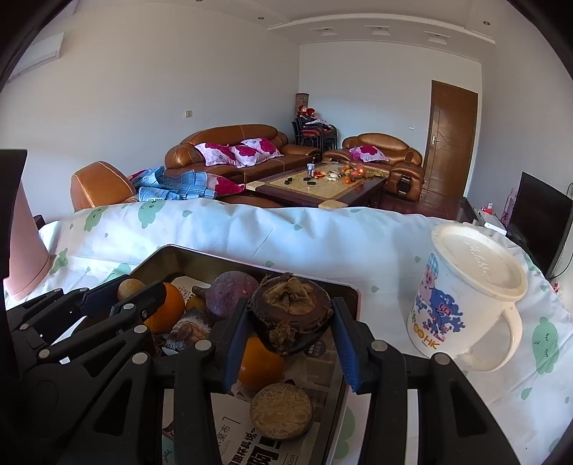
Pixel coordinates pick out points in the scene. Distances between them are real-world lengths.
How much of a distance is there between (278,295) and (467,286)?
0.119 m

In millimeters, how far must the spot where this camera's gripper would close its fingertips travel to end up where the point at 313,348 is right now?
63

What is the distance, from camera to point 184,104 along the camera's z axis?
82.72 inches

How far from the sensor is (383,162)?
2.920 m

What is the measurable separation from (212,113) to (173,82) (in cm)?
77.1

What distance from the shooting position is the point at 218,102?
249.2 centimetres

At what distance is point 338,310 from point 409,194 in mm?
3115

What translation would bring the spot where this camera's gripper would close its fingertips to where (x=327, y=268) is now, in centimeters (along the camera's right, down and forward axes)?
(3.8, -1.5, 9.2)

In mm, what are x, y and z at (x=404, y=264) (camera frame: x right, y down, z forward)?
(126, 20, 216)

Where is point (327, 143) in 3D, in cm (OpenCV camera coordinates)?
(69.7, -185.5, 363.8)

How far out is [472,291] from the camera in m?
0.102

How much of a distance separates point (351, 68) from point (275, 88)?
1.501m

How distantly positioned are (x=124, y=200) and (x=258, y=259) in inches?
44.28

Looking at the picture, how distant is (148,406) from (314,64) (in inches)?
193.50

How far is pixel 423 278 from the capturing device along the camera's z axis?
0.160 meters

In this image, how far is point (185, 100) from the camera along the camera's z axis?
2090mm

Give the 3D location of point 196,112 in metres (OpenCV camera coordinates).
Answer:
(-1.202, -1.748, 2.289)

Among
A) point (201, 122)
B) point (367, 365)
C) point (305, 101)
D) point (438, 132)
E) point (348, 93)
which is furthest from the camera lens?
point (305, 101)

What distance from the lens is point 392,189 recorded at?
2.735 metres

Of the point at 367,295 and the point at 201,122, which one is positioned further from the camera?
the point at 201,122

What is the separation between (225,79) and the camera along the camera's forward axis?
2399 millimetres

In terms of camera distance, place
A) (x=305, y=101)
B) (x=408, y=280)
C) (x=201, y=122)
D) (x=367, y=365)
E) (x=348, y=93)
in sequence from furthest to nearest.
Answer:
(x=305, y=101), (x=348, y=93), (x=201, y=122), (x=408, y=280), (x=367, y=365)

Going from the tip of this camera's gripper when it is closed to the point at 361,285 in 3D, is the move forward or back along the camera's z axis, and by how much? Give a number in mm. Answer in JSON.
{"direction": "forward", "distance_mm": 90}

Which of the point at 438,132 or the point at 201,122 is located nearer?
the point at 201,122

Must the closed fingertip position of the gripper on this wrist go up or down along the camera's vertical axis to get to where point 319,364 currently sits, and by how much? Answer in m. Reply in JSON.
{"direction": "down", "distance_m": 0.056}

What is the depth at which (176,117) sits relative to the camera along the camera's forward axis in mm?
2090

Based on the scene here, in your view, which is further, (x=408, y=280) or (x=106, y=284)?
(x=408, y=280)
